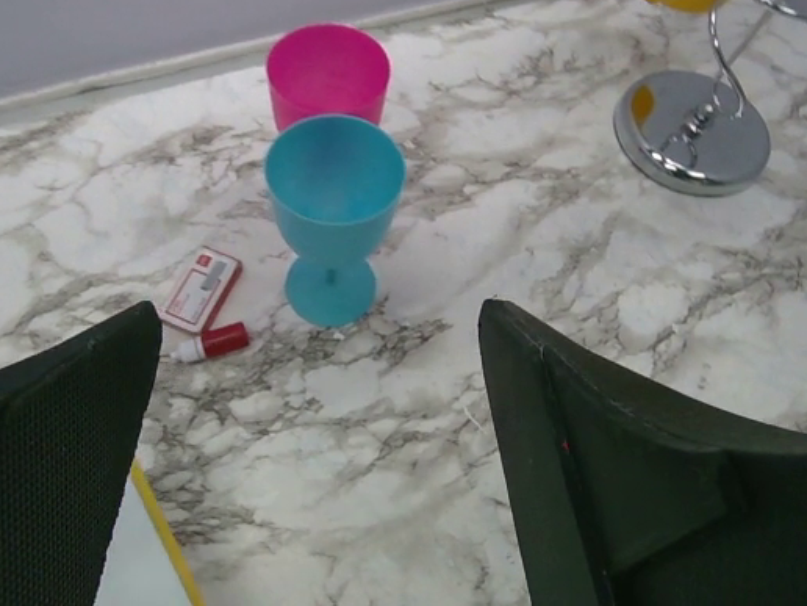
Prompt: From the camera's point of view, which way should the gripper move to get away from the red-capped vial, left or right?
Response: right

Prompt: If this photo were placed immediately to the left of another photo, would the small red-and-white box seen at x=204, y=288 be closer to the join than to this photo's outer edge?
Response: no

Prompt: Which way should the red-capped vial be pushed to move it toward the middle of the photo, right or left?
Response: right

